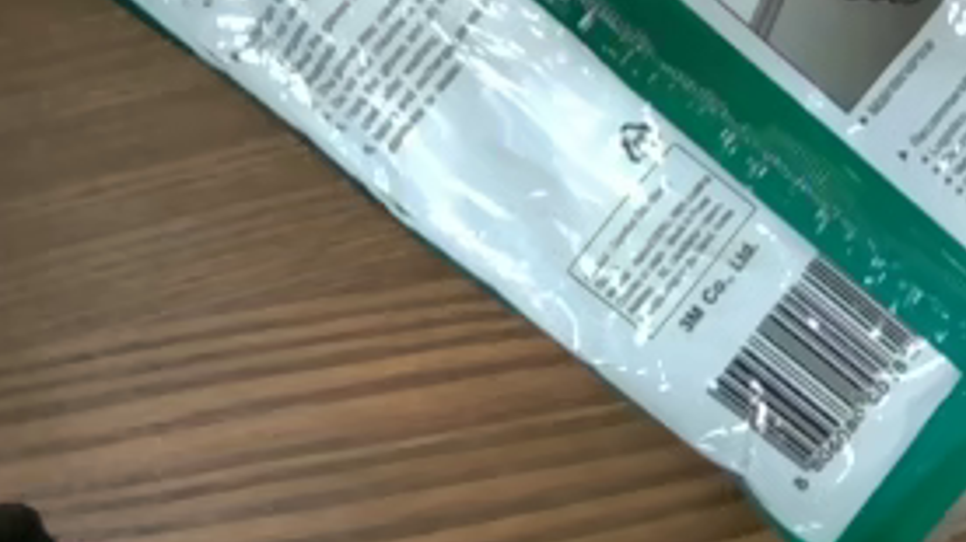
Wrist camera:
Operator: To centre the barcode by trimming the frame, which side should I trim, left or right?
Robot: left
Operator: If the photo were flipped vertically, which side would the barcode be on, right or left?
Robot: right
